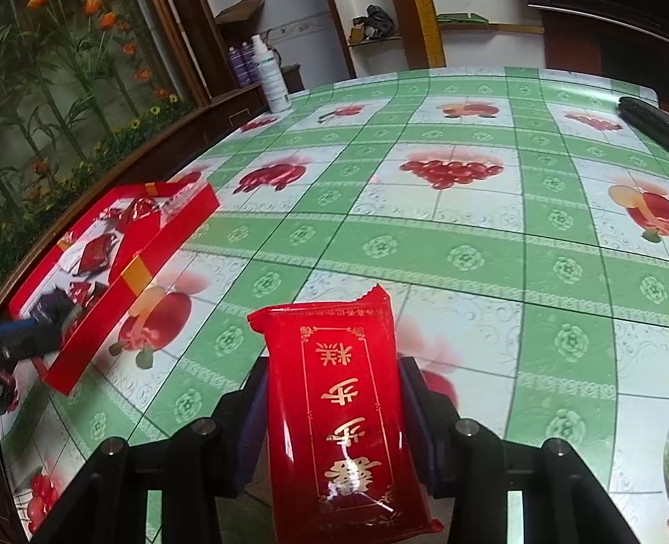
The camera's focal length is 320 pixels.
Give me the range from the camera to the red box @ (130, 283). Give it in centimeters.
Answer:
25.1
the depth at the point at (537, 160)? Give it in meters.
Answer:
0.251
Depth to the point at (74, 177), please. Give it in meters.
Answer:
0.805
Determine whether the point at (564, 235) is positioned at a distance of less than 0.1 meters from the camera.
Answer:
nope
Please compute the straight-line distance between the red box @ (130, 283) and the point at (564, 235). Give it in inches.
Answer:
14.0
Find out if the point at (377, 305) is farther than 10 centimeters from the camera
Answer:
yep
